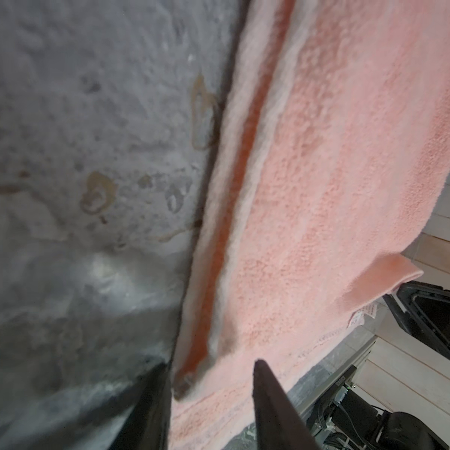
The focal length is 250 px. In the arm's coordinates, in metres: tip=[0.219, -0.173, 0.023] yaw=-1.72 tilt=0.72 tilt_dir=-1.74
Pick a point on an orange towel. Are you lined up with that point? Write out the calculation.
Orange towel: at (377, 96)
Going straight down, the gripper lands at: (208, 376)
Gap right in the image ~ 0.074 m
Gap up in the image ~ 0.088 m
Image right, in the arm's axes = (cos(yaw), sin(yaw)) = (cos(-1.72), sin(-1.72)) = (-0.149, -0.989)
Image up, in the arm's axes = (-sin(yaw), cos(yaw)) = (0.989, -0.149)
Move = gap right * image right + gap up * image up = 0.074 * (-0.149, -0.989) + 0.088 * (0.989, -0.149) = (0.076, -0.086) m
Target = tip + move = (0.219, -0.173) + (0.076, -0.086) = (0.295, -0.259) m
Length of the move = sqrt(0.076**2 + (-0.086)**2) = 0.115 m
Lined up (within 0.02 m)? 0.115 >= 0.02, so no
